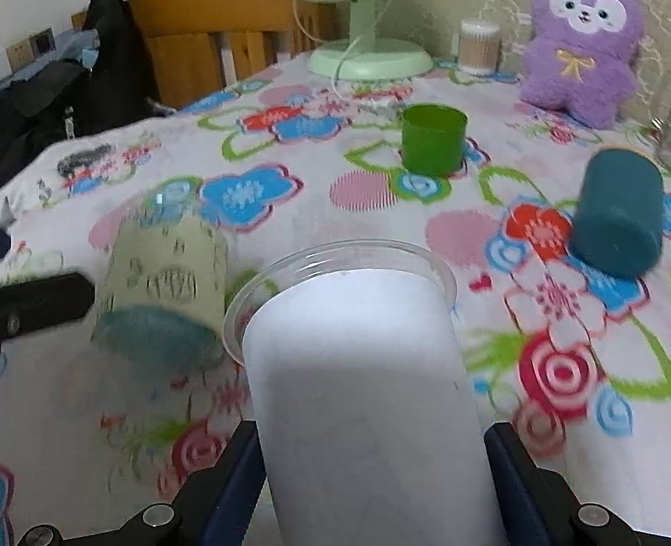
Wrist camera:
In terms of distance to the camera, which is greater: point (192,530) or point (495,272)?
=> point (495,272)
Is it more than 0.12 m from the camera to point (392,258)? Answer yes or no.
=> Yes.
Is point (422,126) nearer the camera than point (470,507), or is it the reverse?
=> point (470,507)
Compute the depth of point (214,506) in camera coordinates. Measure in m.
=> 0.076
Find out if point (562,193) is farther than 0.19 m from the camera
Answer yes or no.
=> Yes.
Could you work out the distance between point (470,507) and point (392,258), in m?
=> 0.192
